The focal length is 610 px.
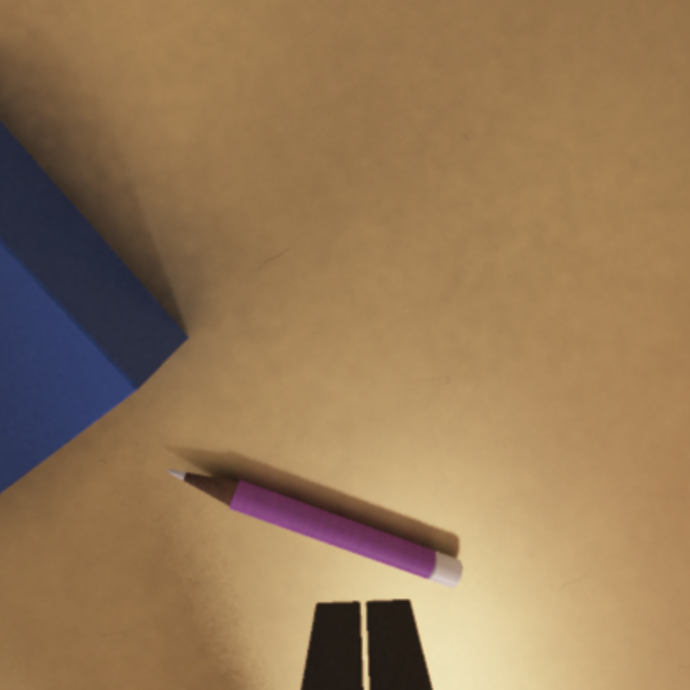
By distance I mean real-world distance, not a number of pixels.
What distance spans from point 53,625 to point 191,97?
23.9cm

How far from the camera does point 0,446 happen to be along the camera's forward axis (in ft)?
0.63

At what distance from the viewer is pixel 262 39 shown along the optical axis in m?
0.20

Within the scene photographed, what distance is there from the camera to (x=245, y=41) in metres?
0.20

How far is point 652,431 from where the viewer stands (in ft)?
0.79

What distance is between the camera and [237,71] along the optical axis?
0.680 feet

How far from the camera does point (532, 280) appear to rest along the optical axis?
0.737 ft

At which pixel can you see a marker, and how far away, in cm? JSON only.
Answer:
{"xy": [329, 528], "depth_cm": 24.7}

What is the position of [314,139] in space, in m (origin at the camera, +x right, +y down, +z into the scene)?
(-0.010, -0.071, 0.213)

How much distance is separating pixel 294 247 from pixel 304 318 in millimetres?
27

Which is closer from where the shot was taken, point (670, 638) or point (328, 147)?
point (328, 147)

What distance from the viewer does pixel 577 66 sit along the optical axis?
20.2 cm

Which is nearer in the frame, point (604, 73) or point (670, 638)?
point (604, 73)

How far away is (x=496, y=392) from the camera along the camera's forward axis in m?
0.24

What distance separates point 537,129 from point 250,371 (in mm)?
137

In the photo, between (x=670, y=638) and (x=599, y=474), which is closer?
(x=599, y=474)

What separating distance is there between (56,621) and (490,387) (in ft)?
0.73

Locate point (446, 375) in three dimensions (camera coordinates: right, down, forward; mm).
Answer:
(40, 12, 237)
